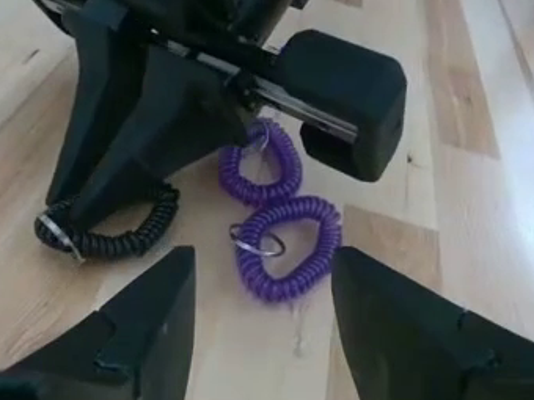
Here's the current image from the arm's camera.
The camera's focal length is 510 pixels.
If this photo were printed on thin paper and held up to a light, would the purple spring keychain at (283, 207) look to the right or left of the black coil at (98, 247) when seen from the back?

Left

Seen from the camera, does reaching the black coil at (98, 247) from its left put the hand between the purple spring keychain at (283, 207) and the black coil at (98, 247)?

No

